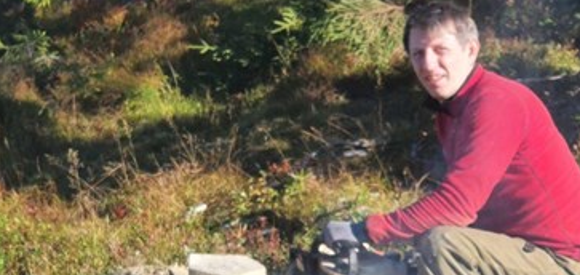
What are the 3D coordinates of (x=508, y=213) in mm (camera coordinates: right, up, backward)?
(1027, -356, -5158)

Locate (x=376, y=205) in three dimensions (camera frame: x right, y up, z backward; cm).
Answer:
(61, -48, -783)

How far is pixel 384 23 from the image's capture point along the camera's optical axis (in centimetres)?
1031

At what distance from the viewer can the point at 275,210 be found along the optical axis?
312 inches

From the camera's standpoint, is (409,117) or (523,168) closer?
(523,168)

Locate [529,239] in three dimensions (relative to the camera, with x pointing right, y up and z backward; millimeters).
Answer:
(1122, -475, -5144)

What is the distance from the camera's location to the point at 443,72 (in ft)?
16.1

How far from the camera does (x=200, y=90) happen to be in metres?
12.0

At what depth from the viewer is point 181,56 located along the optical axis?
12.6 m

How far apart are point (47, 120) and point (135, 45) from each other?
5.66 feet

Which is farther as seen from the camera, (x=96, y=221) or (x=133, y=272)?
(x=96, y=221)

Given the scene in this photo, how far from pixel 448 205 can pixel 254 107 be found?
659 centimetres

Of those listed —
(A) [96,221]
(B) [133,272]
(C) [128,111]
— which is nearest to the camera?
(B) [133,272]

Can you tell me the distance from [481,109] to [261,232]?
2.82 meters

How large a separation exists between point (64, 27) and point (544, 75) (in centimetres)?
650

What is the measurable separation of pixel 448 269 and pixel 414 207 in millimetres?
326

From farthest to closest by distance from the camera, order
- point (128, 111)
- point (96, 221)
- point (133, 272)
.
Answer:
point (128, 111) → point (96, 221) → point (133, 272)

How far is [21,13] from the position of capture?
1504 centimetres

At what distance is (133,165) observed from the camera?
10.1 m

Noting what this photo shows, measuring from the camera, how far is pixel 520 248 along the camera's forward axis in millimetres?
5055

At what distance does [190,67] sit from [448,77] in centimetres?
773

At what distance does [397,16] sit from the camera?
33.9ft

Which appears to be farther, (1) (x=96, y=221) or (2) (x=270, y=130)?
(2) (x=270, y=130)
